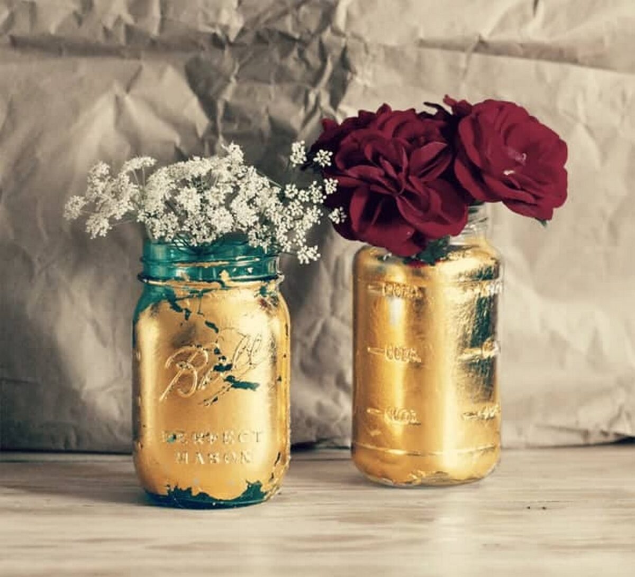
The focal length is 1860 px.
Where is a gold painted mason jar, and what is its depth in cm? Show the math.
Pixel: (426, 362)
Edge pixels: (419, 484), (470, 208)
Size in the image = sqrt((470 - 419)^2 + (484 - 208)^2) = 281 px
Physical size ≈ 14.5 cm
Distance = focal length * physical size / size in the image = 1860 * 14.5 / 281 = 96.0 cm
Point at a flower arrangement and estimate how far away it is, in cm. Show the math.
Pixel: (205, 203)
Edge pixels: (72, 197), (323, 210)
Size in the image = sqrt((323 - 72)^2 + (210 - 197)^2) = 251 px
Physical size ≈ 12.5 cm
Distance = focal length * physical size / size in the image = 1860 * 12.5 / 251 = 92.6 cm
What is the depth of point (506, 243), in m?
1.044
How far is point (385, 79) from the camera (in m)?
1.022
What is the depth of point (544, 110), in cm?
103.4
